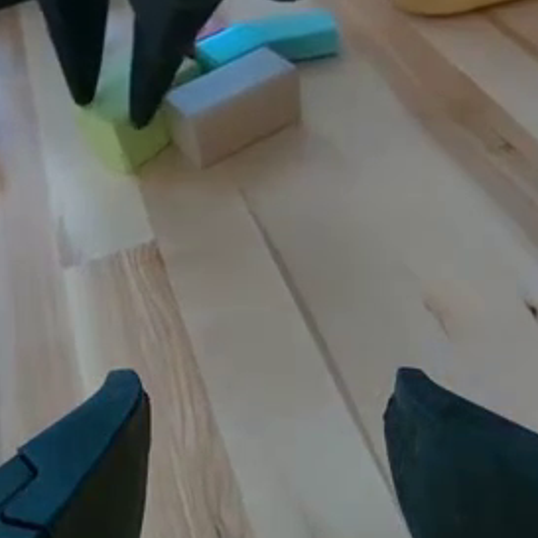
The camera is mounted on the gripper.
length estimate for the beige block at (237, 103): 2.6in
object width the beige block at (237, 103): 1.5in
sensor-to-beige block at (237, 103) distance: 11.8in
